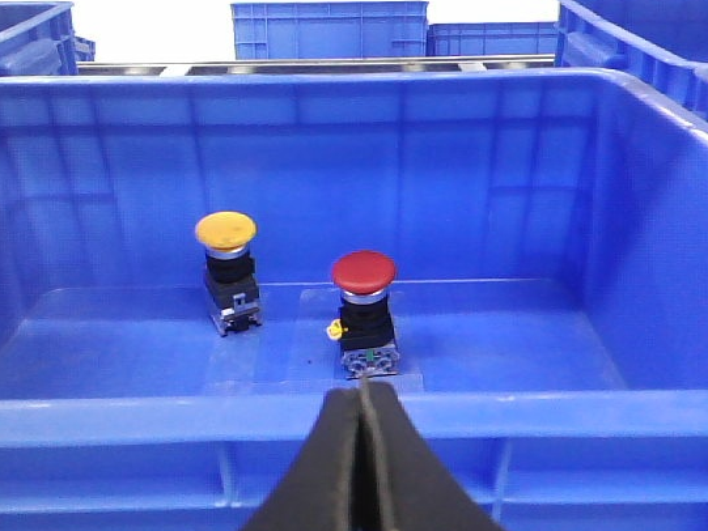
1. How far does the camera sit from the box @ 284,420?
About 0.152 m.
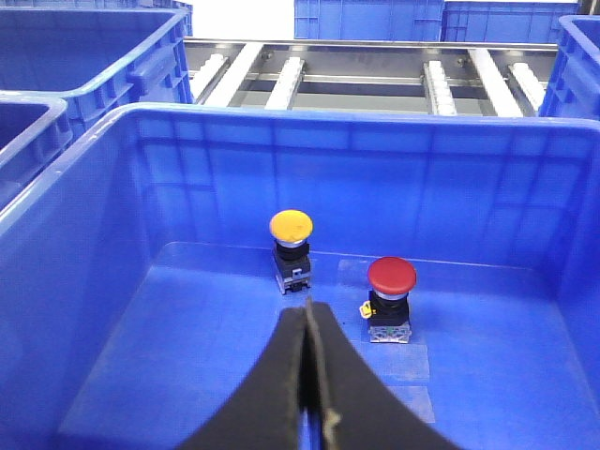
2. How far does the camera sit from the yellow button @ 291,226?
About 0.413 m.
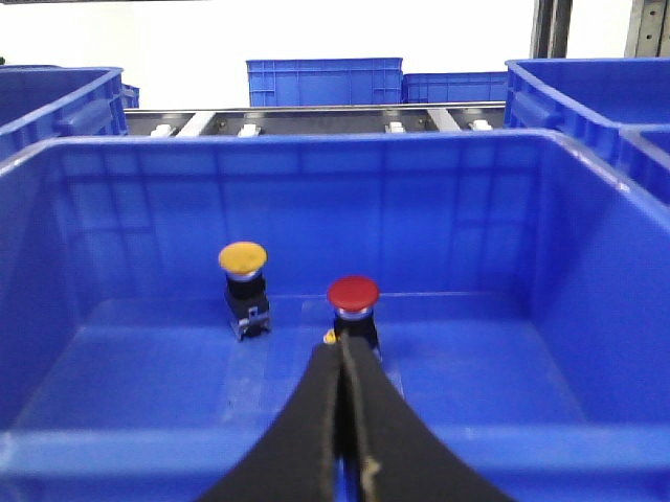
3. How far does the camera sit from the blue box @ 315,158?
About 0.427 m.
